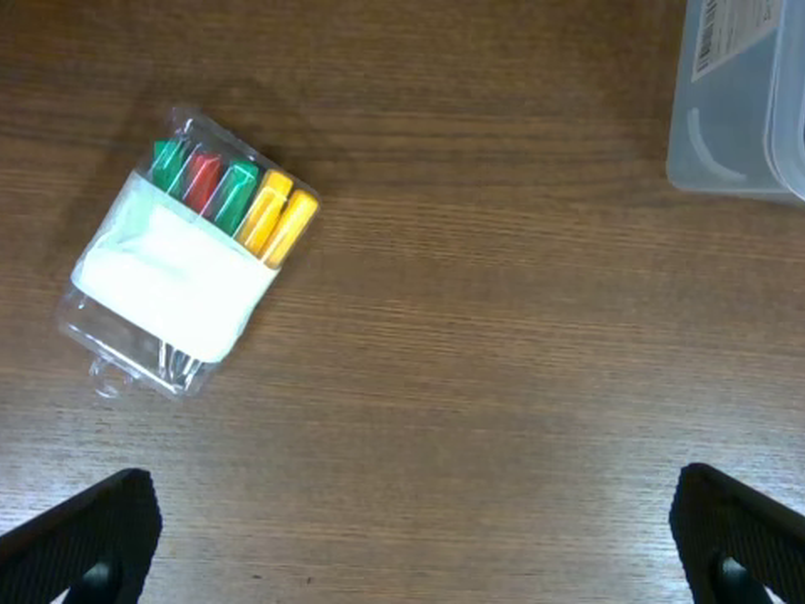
Starting at the gripper's fingertips, how far do you go along each camera axis (x forward, y left, z up) to get to the label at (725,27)? Answer in centimeters as x, y, z. Answer: (9.8, -11.1, 13.3)
